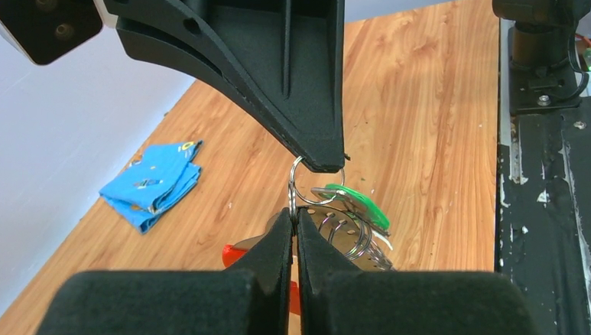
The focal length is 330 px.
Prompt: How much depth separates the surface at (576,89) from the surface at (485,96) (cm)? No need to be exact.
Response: 6

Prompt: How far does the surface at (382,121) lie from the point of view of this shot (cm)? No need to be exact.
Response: 50

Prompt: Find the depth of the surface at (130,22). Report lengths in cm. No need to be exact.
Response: 15

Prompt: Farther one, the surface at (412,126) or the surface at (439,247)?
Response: surface at (412,126)

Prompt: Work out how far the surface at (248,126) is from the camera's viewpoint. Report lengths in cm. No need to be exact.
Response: 64

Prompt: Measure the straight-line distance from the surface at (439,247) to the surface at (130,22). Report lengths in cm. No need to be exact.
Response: 33

